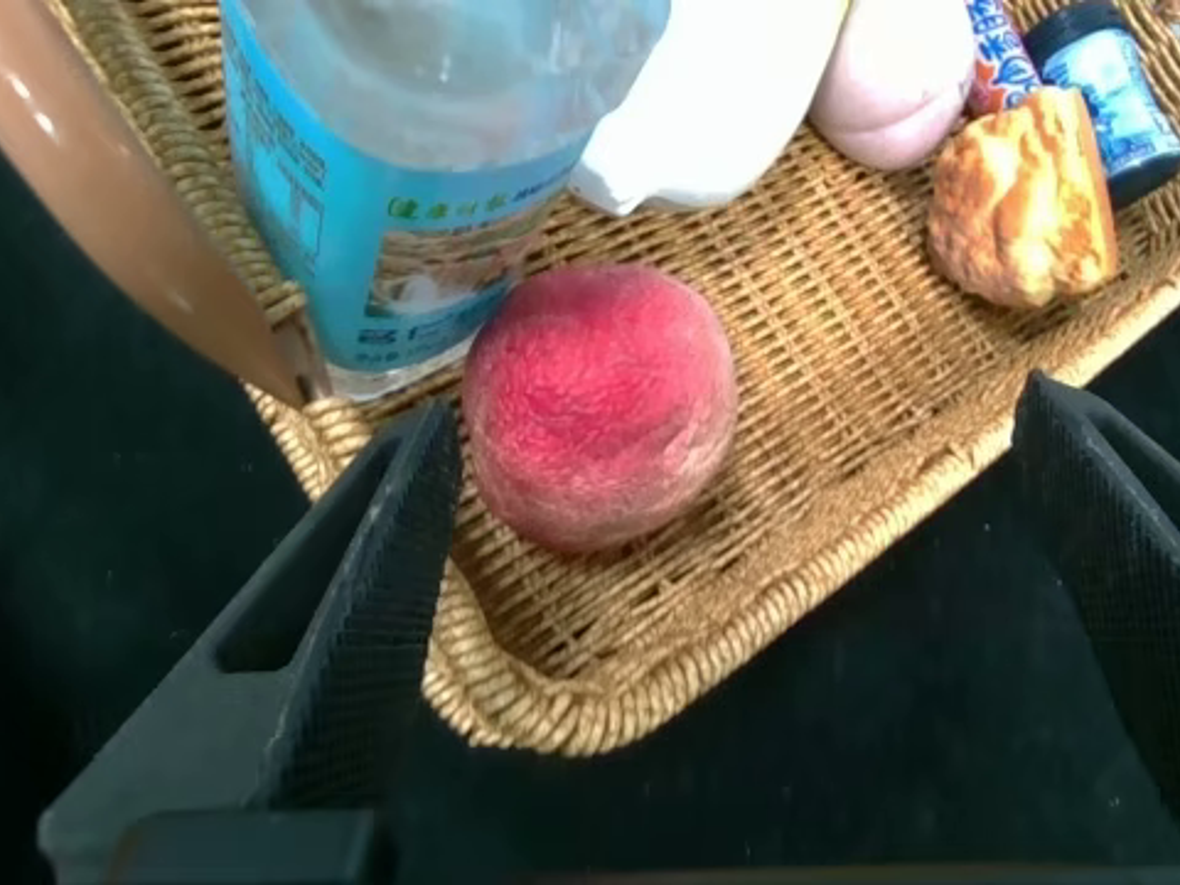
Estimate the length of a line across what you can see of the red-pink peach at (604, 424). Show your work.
Real size ≈ 6.6 cm
Edge pixels: (566, 267), (633, 537)
Apparent size = sqrt((633 - 566)^2 + (537 - 267)^2) = 278 px
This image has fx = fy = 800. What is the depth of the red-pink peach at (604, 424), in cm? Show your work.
Distance from the camera = focal length * real size / apparent size = 800 * 6.6 / 278 = 19.0 cm
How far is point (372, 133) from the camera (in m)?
0.11
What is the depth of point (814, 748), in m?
0.24
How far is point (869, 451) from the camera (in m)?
0.27
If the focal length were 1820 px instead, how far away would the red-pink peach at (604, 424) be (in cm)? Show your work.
Distance from the camera = focal length * real size / apparent size = 1820 * 6.6 / 278 = 43.2 cm
